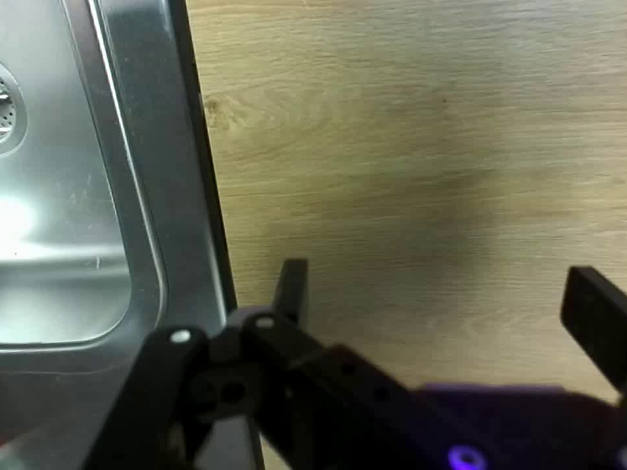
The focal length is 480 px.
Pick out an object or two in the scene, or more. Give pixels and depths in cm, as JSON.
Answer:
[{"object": "steel sink", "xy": [142, 196], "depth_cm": 34.5}]

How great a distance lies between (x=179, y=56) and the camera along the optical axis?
0.993 feet

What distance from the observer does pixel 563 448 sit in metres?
0.080

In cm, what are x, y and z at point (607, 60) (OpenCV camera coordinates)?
(17.0, -10.1, 27.0)

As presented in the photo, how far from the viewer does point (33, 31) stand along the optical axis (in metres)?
0.428

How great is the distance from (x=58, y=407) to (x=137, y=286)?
17.2cm

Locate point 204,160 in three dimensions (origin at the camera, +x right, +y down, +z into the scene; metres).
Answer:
(-0.073, -0.050, 0.328)

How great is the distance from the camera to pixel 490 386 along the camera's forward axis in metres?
0.369

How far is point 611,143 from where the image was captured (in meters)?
0.287

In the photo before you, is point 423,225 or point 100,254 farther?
point 100,254

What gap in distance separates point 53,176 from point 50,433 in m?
0.247

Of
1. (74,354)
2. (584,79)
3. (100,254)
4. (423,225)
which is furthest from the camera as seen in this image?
(100,254)

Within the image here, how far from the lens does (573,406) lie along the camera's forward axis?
0.295 ft

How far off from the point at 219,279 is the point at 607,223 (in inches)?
10.74

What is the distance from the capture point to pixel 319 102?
0.303m

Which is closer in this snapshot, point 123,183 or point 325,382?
point 325,382

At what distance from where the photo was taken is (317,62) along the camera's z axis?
0.294 meters

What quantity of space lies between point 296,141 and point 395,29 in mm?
91
